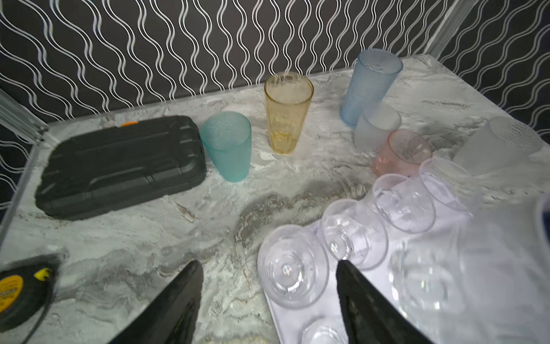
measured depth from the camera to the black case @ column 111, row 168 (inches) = 12.4
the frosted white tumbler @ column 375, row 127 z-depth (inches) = 14.3
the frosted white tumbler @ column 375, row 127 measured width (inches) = 2.5
